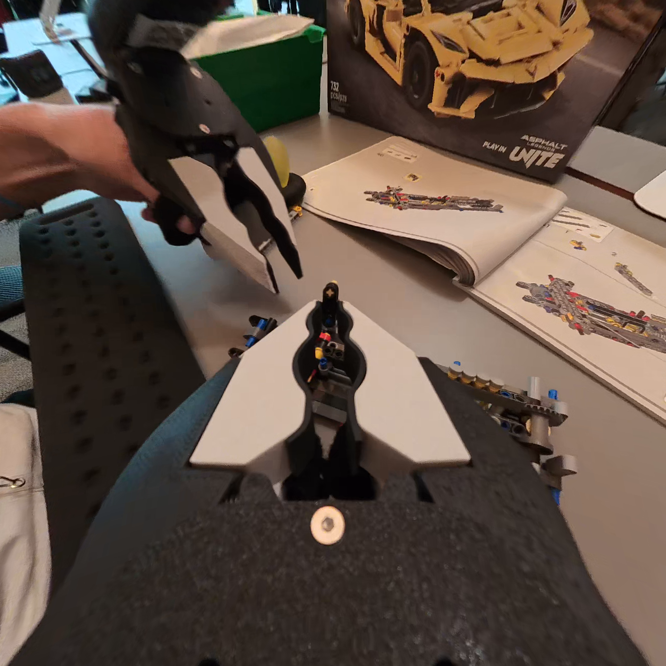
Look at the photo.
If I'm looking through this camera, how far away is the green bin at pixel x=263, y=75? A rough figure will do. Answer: around 404 millimeters
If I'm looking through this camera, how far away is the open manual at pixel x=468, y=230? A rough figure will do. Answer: around 265 millimeters
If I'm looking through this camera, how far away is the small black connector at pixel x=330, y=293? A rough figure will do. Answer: around 141 millimeters
